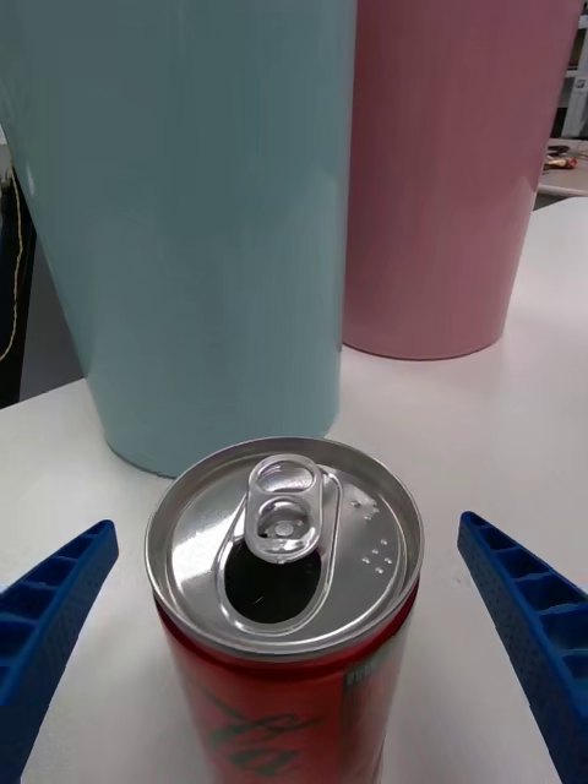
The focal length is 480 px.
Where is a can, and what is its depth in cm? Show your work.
Location: (284, 605)
Edges: (158, 611), (410, 611)
Apparent size = 410 - 158 = 252 px
True size ~ 4.4 cm
Depth = focal length * true size / apparent size = 480 * 4.4 / 252 = 8.4 cm
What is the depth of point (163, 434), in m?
0.238
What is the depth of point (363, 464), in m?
0.108
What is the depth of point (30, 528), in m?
0.229
